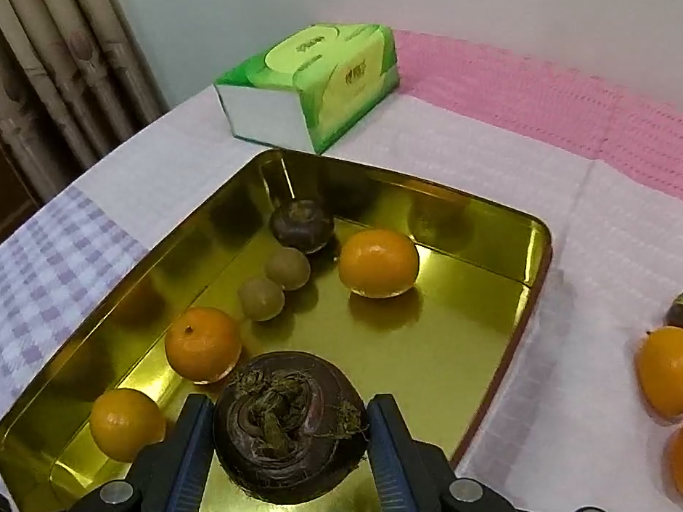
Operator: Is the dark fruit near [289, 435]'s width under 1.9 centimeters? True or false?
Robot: False
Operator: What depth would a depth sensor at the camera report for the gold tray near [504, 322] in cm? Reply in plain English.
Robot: The distance from the camera to the gold tray near [504, 322] is 20.1 centimeters.
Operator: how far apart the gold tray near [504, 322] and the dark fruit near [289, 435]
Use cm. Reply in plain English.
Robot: The distance of the gold tray near [504, 322] from the dark fruit near [289, 435] is about 14.3 centimeters.
